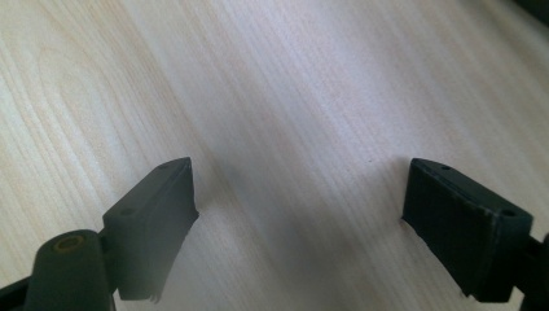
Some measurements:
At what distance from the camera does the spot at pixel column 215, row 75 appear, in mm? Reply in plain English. Estimated at 107 mm.
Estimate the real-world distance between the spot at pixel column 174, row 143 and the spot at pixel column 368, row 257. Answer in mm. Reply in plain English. About 86 mm apart.
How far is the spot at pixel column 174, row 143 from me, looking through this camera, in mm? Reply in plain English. Close to 109 mm.
